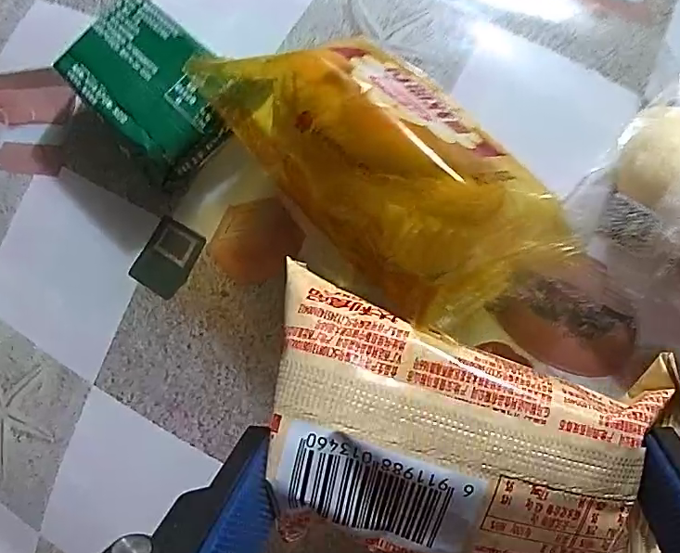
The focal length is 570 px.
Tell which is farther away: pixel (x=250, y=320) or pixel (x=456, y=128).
pixel (x=250, y=320)
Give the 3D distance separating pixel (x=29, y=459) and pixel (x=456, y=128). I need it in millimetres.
about 184 mm
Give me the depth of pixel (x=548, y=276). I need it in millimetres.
about 179 mm
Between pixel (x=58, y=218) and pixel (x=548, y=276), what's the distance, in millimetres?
about 180 mm
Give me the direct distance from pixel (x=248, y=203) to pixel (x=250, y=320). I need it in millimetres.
about 40 mm
